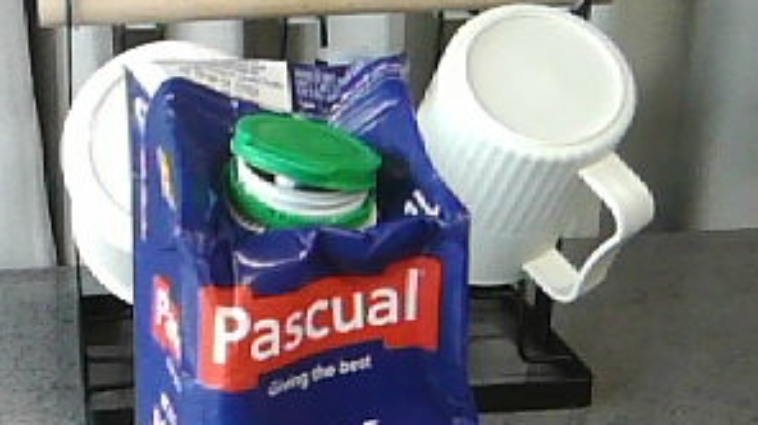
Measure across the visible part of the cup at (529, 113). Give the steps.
Real size ≈ 11.8 cm
Edges: (495, 9), (588, 288)
Apparent size = √((588 - 495)² + (288 - 9)²) = 294 px
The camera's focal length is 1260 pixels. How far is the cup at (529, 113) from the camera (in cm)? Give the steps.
Distance from the camera = focal length · real size / apparent size = 1260 · 11.8 / 294 = 50.6 cm
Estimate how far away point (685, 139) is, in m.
0.759
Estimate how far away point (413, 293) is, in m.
0.249
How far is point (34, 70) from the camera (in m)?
0.685
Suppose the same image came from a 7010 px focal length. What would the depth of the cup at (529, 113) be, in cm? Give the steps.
Distance from the camera = focal length · real size / apparent size = 7010 · 11.8 / 294 = 281.4 cm
